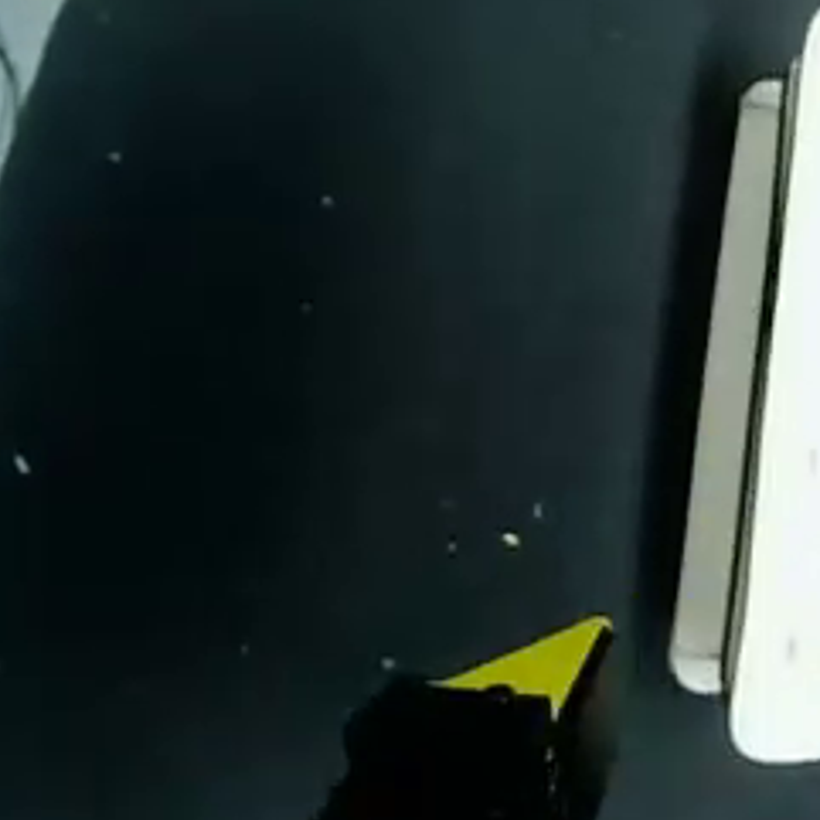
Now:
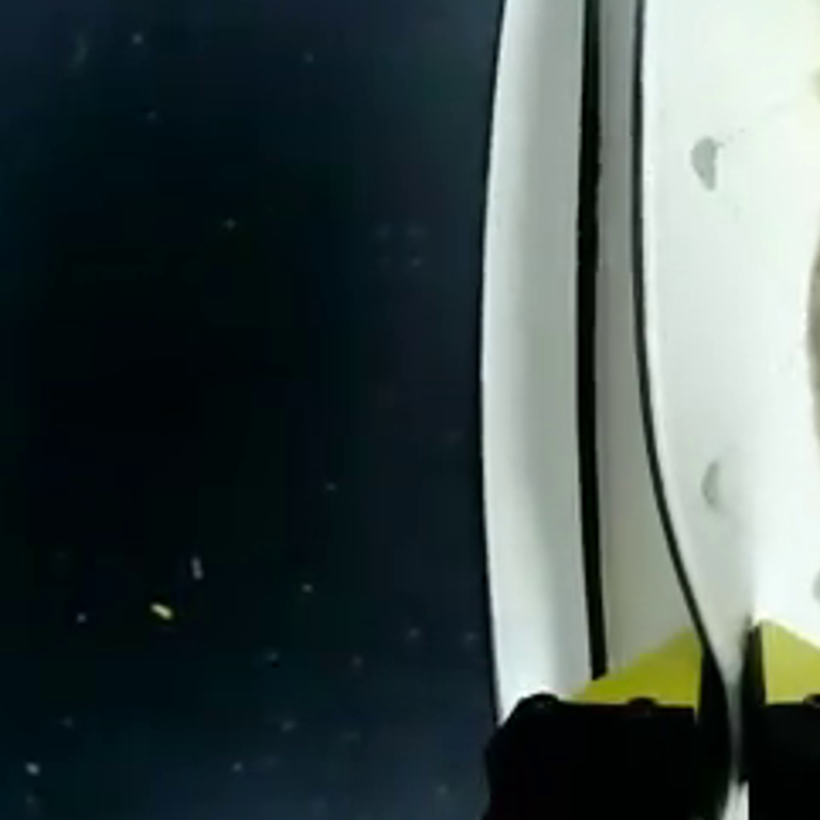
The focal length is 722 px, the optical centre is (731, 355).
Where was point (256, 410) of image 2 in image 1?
[587, 407]
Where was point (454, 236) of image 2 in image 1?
[698, 301]
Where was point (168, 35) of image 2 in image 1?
[514, 161]
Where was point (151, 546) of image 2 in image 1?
[514, 495]
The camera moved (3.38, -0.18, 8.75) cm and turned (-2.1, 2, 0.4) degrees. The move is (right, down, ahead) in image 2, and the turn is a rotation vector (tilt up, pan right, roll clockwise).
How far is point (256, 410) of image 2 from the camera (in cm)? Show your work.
In image 1: (587, 407)
Lens distortion: too large to triangulate
Depth by eye ~ 10.1 cm
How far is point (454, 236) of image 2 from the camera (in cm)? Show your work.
In image 1: (698, 301)
Lens distortion: too large to triangulate
Depth by eye ~ 12.5 cm
